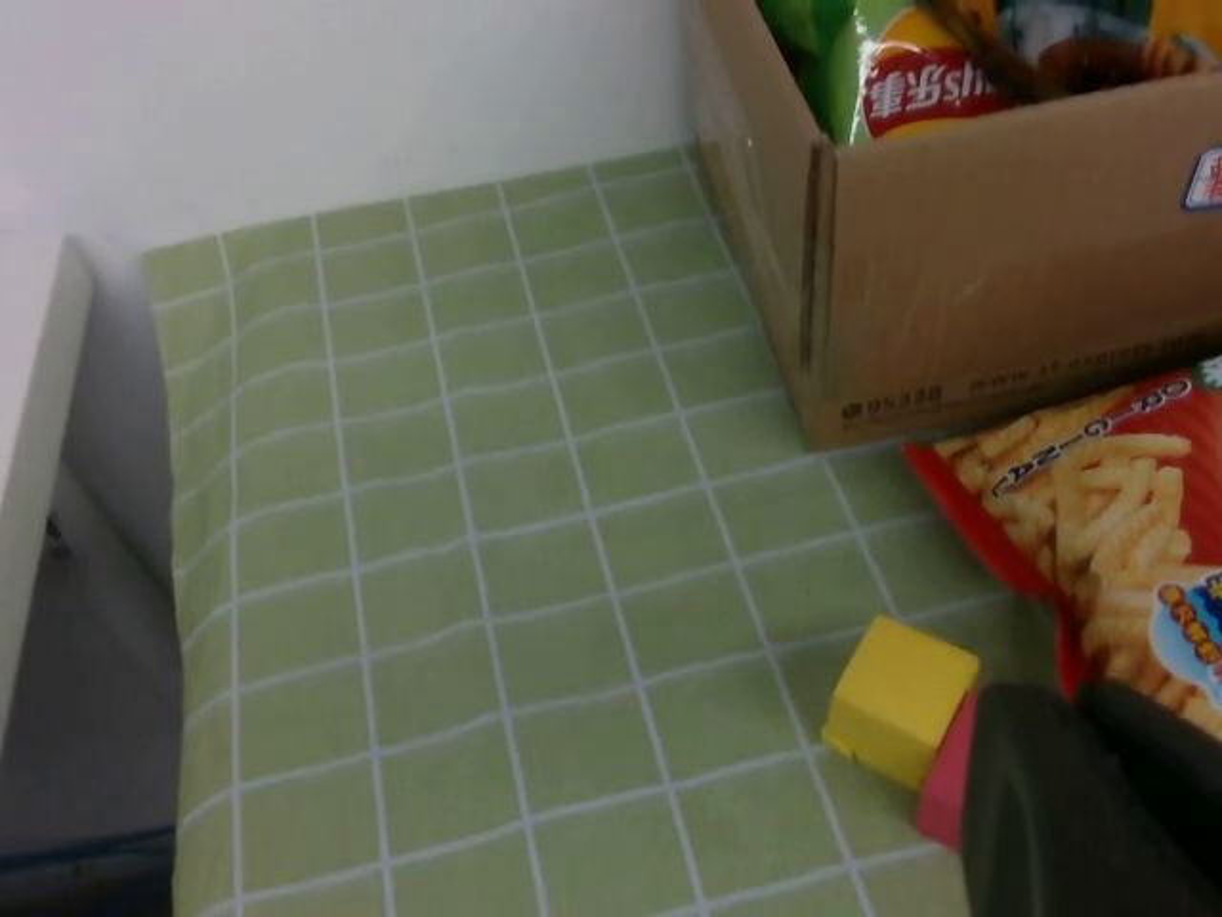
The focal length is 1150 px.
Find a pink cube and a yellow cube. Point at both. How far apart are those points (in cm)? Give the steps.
Pink cube: at (940, 812), depth ≈ 34.7 cm
Yellow cube: at (905, 679), depth ≈ 36.3 cm
Gap in the image plane ≈ 3.7 cm
Depth gap = 36.3 - 34.7 = 1.6 cm
Distance = √(gap in the image plane² + depth gap²) = √(3.7² + 1.6²) = 4.0 cm
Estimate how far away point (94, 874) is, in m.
1.122
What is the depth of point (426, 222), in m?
0.594
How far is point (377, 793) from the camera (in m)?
0.396
